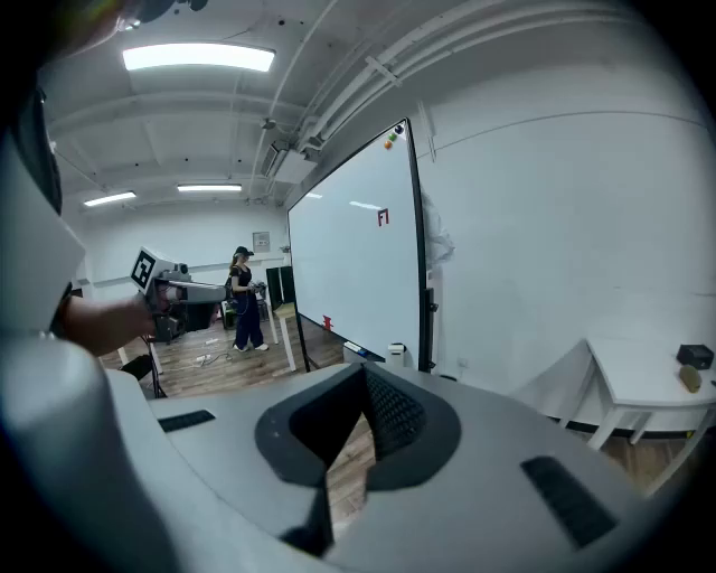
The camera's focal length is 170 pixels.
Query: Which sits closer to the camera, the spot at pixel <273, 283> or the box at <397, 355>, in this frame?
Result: the box at <397, 355>
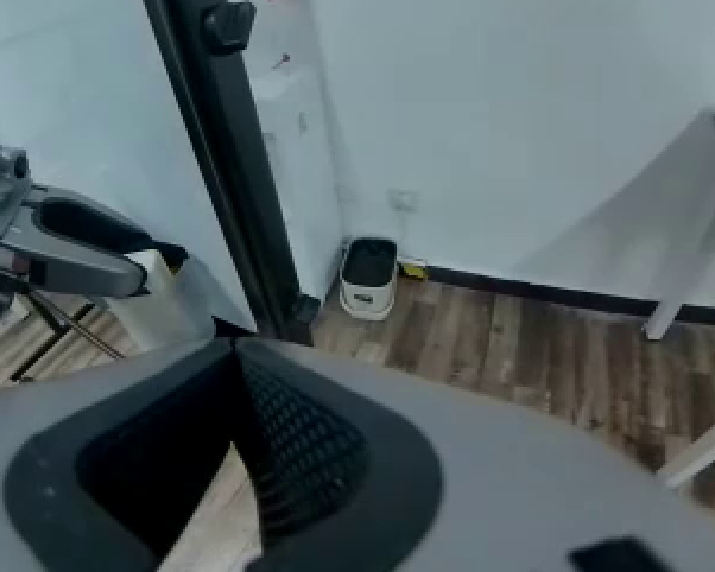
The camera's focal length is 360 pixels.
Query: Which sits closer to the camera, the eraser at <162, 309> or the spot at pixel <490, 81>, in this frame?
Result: the eraser at <162, 309>
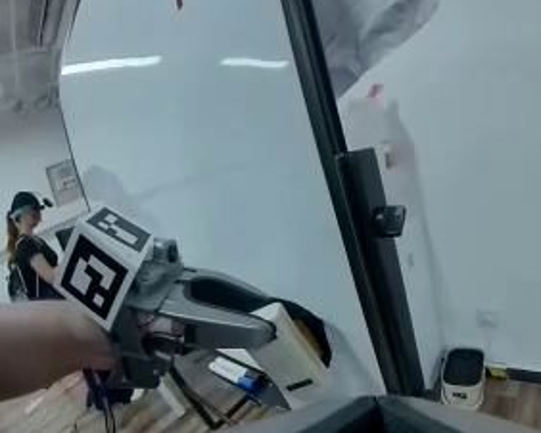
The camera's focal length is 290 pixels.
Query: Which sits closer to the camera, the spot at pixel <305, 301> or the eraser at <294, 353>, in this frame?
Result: the eraser at <294, 353>
